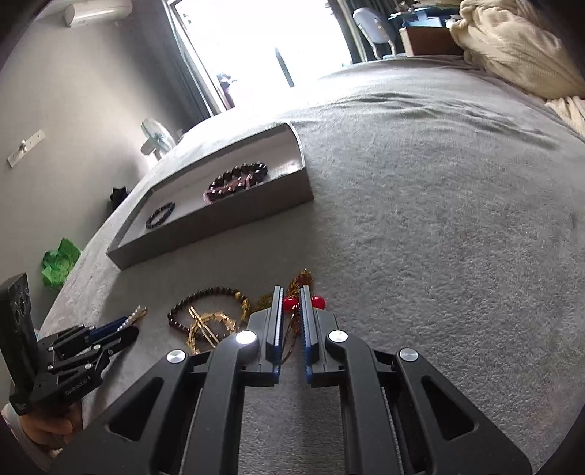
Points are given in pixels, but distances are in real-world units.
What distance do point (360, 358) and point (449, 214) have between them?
0.453 ft

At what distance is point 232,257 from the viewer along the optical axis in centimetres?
19.8

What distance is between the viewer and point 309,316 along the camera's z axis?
90 millimetres

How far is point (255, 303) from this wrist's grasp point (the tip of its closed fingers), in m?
0.036

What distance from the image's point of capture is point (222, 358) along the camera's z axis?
0.064m

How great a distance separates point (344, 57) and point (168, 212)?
261.8cm

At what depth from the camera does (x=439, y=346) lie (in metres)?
0.087

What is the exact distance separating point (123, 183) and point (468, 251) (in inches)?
78.49

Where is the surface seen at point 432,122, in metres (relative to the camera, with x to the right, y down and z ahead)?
(0.210, -0.174, 0.249)

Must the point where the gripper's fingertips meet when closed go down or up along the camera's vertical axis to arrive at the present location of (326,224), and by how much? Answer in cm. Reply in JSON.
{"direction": "up", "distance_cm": 4.9}

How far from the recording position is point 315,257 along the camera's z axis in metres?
0.162

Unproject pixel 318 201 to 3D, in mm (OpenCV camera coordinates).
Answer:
(27, -36, 208)

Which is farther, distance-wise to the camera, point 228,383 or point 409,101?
point 409,101

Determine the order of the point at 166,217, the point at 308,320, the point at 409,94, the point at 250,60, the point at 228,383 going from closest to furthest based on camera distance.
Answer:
the point at 228,383 → the point at 308,320 → the point at 166,217 → the point at 409,94 → the point at 250,60

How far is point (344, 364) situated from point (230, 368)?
37 millimetres

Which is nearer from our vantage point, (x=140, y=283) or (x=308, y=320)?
(x=308, y=320)

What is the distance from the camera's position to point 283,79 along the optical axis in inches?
86.45

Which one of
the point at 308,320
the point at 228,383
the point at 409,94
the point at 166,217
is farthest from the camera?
the point at 409,94

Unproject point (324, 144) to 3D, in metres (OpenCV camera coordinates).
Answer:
(0.049, -0.136, 0.296)

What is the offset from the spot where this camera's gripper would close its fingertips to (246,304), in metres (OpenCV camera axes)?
(-0.032, 0.009, 0.025)

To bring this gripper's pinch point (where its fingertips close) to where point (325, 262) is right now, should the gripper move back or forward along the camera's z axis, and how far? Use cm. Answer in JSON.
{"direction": "forward", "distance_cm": 2.7}

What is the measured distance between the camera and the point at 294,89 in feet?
2.613

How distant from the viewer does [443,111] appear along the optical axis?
268 millimetres

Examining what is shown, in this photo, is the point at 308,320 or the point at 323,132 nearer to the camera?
the point at 308,320

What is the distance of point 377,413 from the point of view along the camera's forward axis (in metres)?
0.042

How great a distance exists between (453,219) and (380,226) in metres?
0.061

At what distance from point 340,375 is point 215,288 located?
0.437 ft
